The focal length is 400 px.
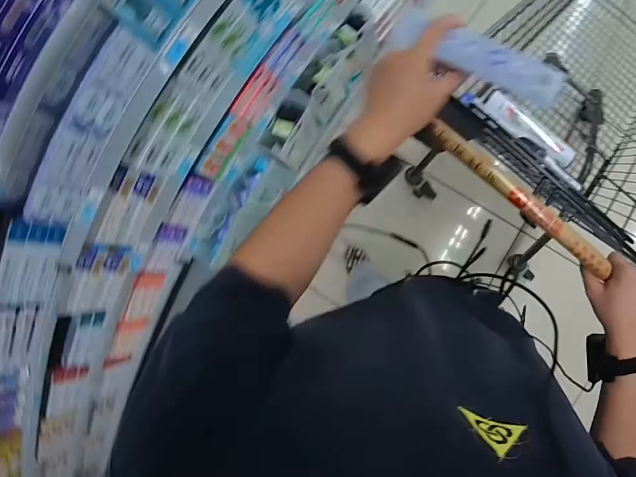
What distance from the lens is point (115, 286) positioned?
933 mm

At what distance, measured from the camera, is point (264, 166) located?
1215mm

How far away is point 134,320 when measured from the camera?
113.9 cm

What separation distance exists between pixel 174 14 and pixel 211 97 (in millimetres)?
268

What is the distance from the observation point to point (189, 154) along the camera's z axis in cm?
95.0

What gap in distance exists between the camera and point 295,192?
0.399 meters

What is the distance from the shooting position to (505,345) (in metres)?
0.476

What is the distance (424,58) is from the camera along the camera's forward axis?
0.365m

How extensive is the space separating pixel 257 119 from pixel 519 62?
90.0cm

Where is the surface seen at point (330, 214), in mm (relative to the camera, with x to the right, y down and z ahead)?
(12, -23, 393)

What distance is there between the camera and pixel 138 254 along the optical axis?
0.977 metres

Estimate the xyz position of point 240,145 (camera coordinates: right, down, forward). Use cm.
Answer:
(-23.7, -26.7, 115.4)

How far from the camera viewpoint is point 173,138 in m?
0.877

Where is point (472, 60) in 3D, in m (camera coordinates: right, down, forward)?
(0.156, -0.187, 0.367)

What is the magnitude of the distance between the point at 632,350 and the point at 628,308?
0.056 metres
